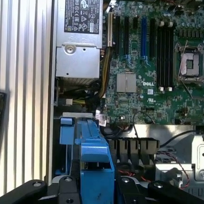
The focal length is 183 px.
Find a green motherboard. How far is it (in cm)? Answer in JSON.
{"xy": [162, 65], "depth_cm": 41.5}
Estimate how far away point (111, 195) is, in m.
0.099
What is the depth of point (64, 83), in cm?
31.9
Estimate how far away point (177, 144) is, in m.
0.376
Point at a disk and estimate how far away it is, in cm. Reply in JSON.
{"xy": [92, 155], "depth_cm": 10.6}
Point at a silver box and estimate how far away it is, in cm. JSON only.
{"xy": [78, 33], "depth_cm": 25.9}
